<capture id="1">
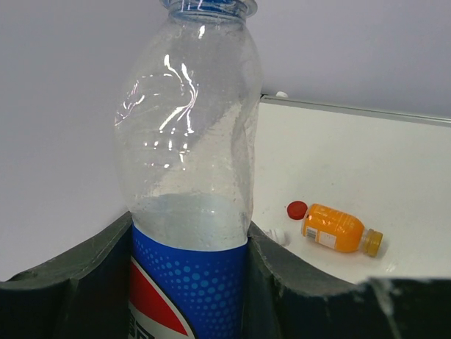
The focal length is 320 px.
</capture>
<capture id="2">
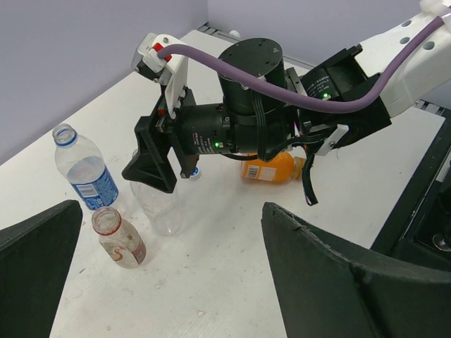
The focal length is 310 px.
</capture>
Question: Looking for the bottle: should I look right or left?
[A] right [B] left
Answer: B

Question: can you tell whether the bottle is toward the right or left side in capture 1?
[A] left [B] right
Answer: B

